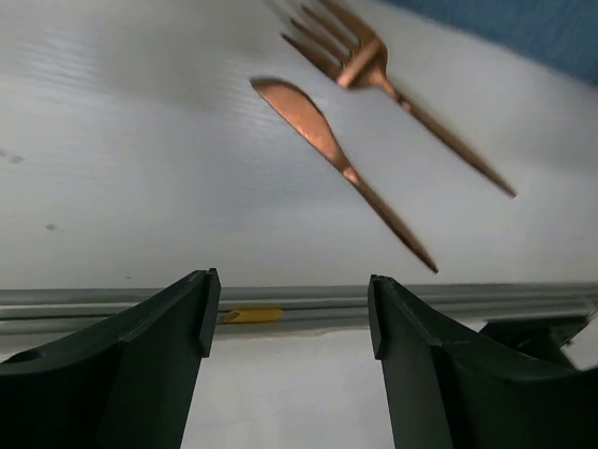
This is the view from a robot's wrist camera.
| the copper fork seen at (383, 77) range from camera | 7.8 inches |
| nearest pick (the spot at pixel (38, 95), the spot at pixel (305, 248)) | the spot at pixel (38, 95) |
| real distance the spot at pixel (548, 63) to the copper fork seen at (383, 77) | 3.3 inches |
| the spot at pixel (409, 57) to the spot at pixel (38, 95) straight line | 6.2 inches |
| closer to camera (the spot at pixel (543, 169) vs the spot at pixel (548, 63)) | the spot at pixel (548, 63) |
